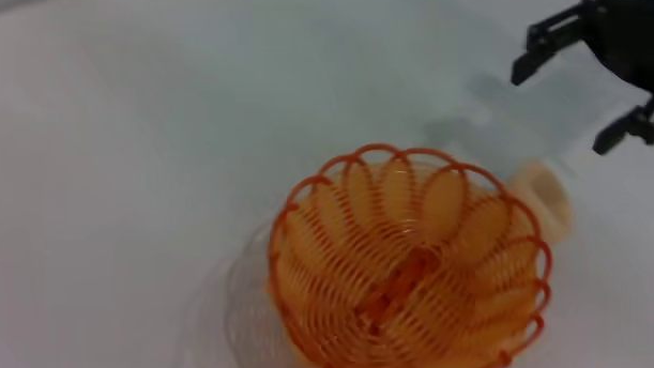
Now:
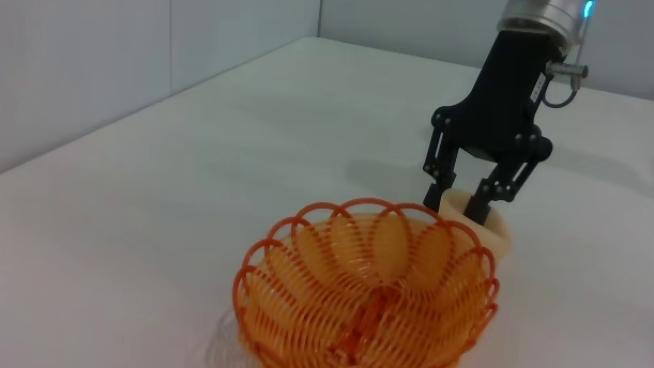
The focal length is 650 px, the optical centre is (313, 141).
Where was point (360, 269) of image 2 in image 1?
[404, 220]
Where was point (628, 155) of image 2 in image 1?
out of view
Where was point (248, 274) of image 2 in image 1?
[290, 213]
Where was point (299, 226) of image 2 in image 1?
[354, 165]
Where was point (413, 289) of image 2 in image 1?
[455, 260]
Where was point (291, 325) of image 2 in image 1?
[321, 271]
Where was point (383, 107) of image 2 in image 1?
[469, 17]
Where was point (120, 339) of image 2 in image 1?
[145, 237]
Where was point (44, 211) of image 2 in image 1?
[92, 61]
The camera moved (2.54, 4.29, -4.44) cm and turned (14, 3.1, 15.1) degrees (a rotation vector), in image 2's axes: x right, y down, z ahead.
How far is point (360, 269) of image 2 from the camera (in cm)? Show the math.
In image 1: (404, 220)
Lens distortion: small
Corrected for the turn = (404, 220) rotated by (-14, -3.1, -15.1) degrees = (413, 363)
Shift in y = 363 - 269 = 94 px
Pixels from centre = 363 - 141 = 222 px
Depth = (focal length · move down - pixels from centre · move ahead) / shift = (650 · 4.29 - 222 · (-4.44)) / 94 = (2788.5 - (-985.68)) / 94 = 3774.18 / 94 = 40.2 cm
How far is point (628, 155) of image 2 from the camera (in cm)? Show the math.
In image 1: out of view, so can't triangulate
Estimated depth ≈ 64.7 cm
